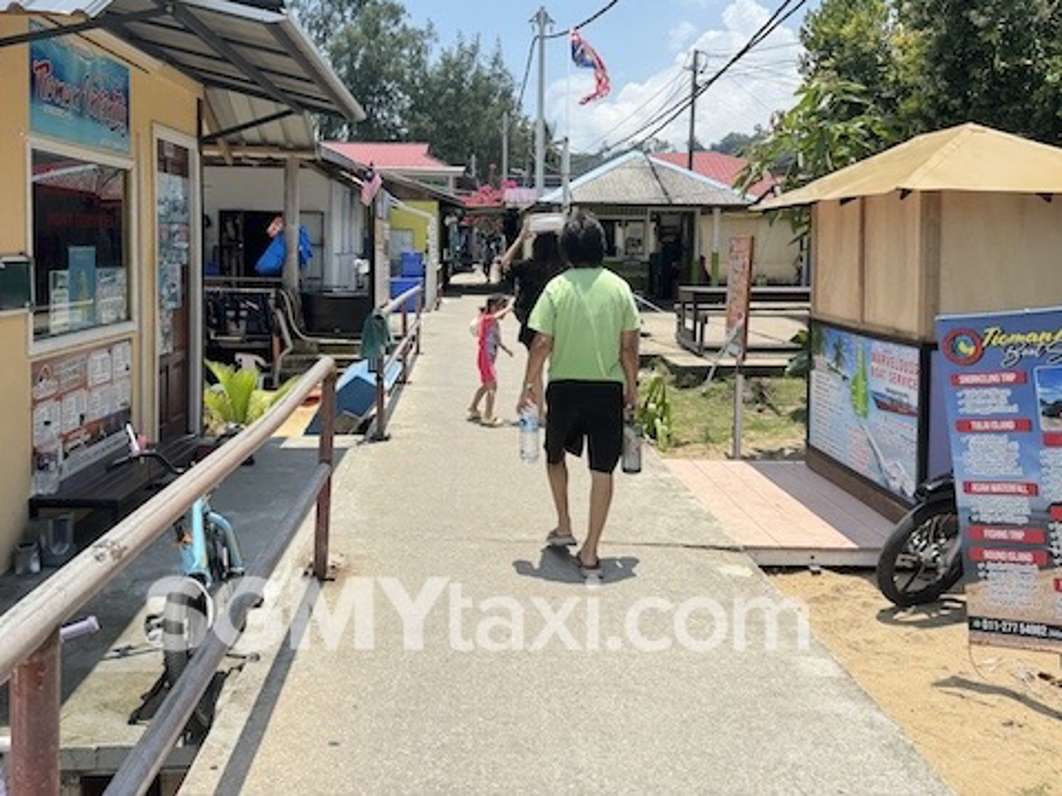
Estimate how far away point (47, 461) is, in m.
5.20
